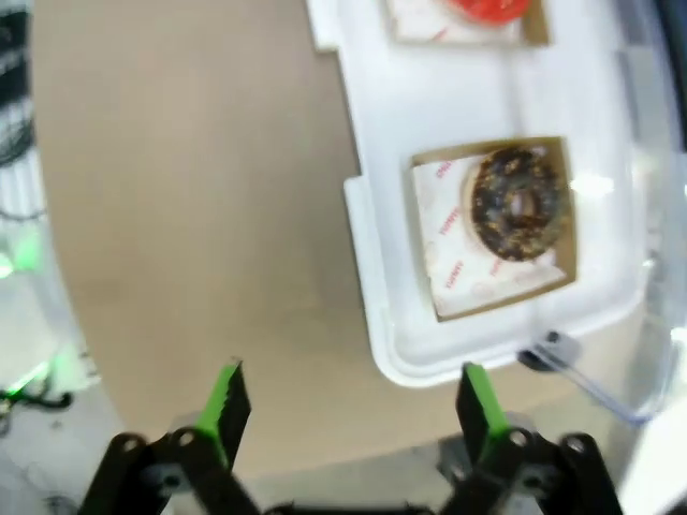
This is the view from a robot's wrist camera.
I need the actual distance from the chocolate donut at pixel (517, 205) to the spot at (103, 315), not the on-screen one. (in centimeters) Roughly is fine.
Estimated: 36 centimeters.

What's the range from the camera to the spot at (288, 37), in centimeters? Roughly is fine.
Approximately 26 centimeters.

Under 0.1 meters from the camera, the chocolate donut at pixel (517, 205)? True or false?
false

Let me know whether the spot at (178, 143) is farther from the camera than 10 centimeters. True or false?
true

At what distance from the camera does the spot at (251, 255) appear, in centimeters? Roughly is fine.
30 centimeters or so.

